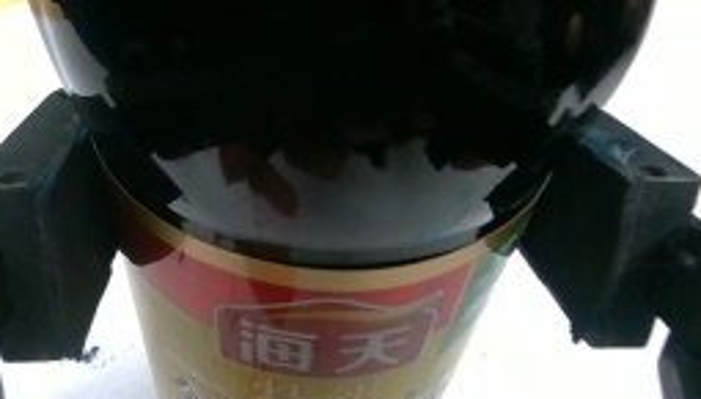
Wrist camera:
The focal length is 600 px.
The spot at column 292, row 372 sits 0.09 meters from the camera.
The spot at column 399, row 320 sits 0.08 meters from the camera.
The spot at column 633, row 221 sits 0.08 meters from the camera.
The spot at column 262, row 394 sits 0.09 meters from the camera.
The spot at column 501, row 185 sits 0.07 meters from the camera.
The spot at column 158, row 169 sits 0.07 meters from the camera.
